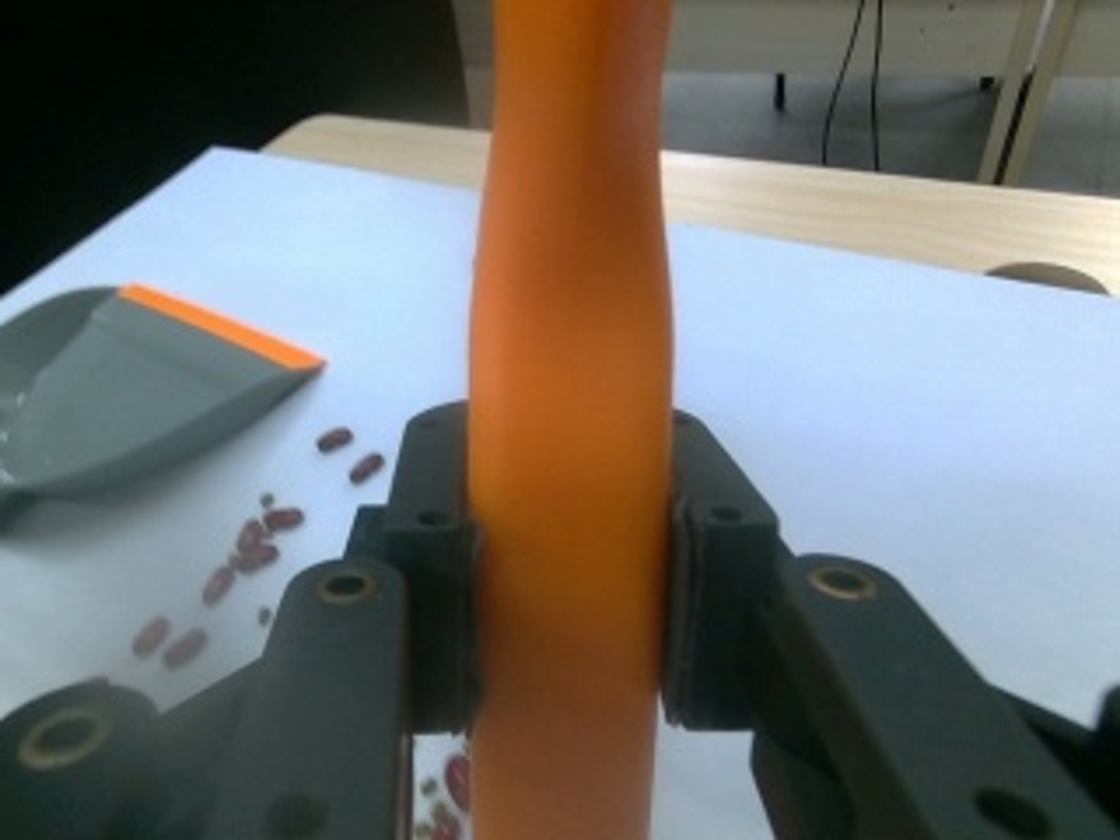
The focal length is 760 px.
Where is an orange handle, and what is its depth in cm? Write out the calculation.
Pixel: (568, 330)
Edges: (470, 419), (670, 419)
Apparent span = 670 - 470 = 200 px
Physical span ~ 2.1 cm
Depth = focal length * physical span / apparent span = 760 * 2.1 / 200 = 8.0 cm
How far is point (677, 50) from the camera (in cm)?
142.7
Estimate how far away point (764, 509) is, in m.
0.077
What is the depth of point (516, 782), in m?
0.085
